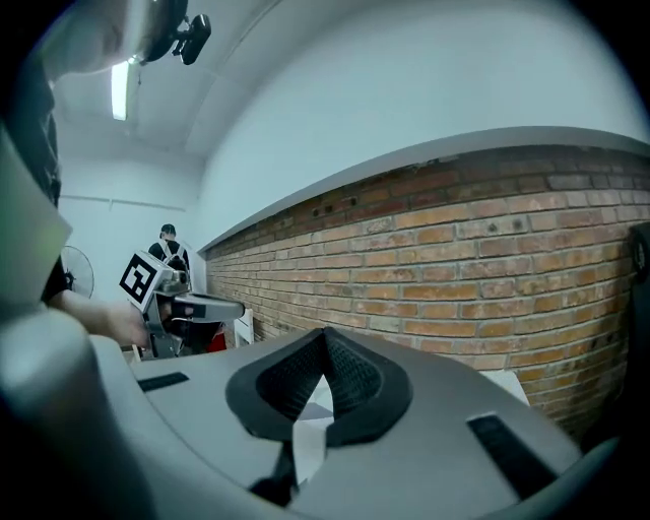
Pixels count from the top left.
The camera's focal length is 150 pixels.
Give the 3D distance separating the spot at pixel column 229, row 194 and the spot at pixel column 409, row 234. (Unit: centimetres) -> around 129.8 centimetres
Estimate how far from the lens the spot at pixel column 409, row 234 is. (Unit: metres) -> around 0.459 metres
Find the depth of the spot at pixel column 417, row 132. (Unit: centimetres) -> around 31.0 centimetres
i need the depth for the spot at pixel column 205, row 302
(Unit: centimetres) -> around 17.2 centimetres
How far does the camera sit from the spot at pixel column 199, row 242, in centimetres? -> around 182.9 centimetres
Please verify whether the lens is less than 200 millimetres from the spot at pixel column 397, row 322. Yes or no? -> no
